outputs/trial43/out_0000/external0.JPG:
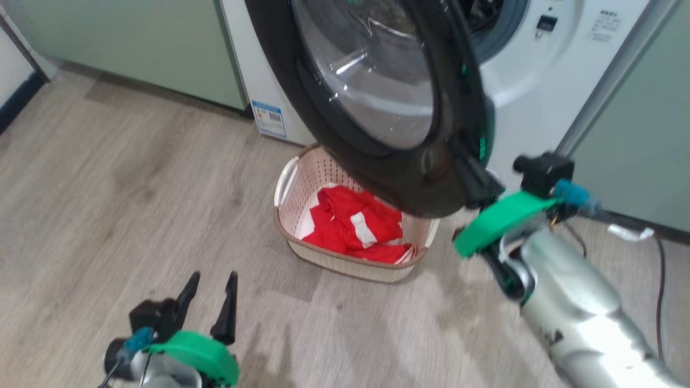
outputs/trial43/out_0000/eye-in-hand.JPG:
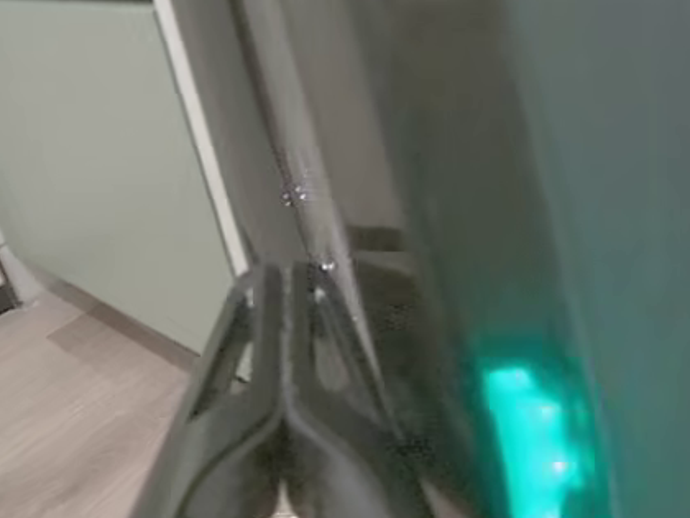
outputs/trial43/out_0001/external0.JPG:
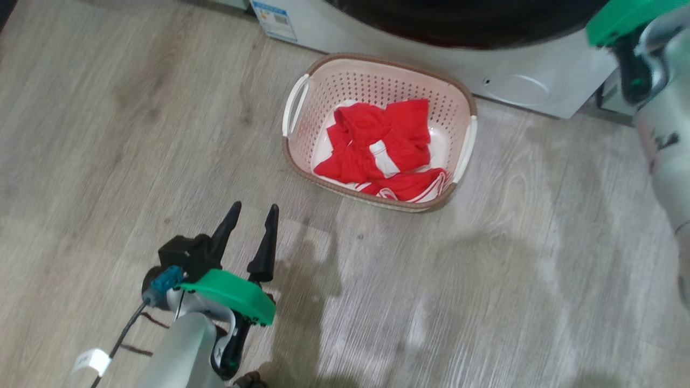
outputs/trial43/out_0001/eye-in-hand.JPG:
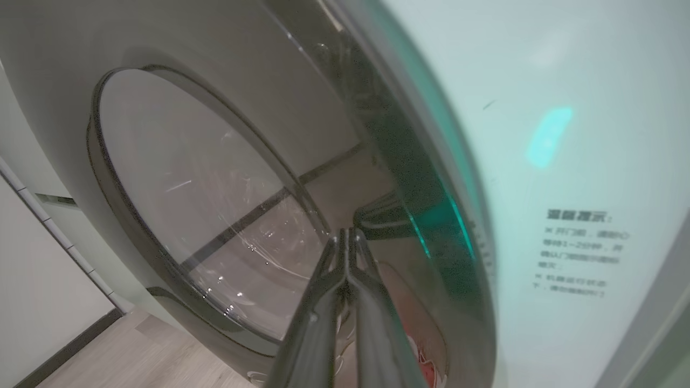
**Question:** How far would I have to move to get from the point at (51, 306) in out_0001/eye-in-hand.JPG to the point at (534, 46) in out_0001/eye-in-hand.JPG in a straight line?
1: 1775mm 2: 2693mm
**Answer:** 1

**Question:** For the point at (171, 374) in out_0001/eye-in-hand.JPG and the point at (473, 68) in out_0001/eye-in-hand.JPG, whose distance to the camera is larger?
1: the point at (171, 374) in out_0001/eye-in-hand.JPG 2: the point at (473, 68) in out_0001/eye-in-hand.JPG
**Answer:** 1

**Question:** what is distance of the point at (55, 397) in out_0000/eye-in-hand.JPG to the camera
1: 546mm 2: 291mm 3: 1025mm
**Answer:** 3

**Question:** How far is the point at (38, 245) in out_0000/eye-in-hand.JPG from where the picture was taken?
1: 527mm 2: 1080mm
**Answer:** 2

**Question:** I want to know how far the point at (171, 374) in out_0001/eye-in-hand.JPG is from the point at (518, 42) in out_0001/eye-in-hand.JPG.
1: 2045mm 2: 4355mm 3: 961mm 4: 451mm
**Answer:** 3

